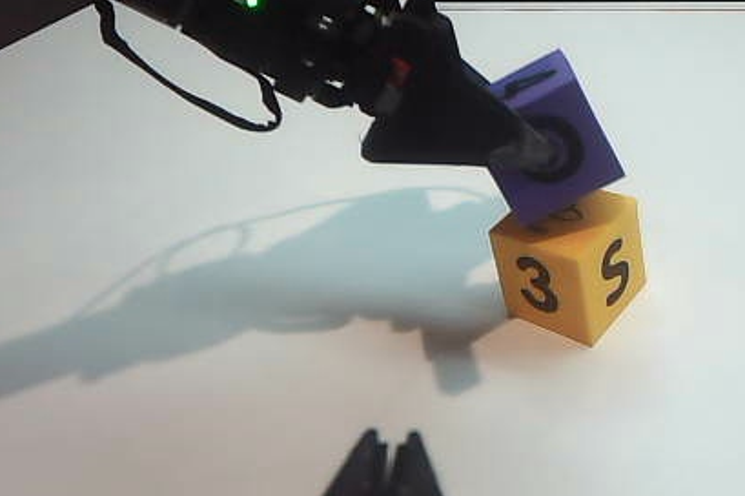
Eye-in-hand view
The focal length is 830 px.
Counting only the direction the gripper points, the yellow block seen at (569, 268) is ahead of the jaw tips by 8.4 inches.
The purple block seen at (552, 141) is positioned to the gripper's right.
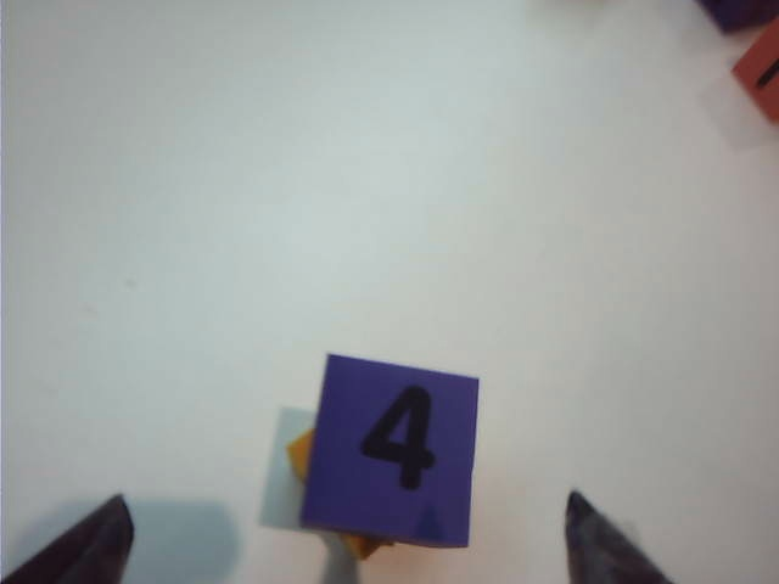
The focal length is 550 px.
Counting only the direction the gripper points, the purple block seen at (393, 450) is ahead of the jaw tips by 2.4 inches.
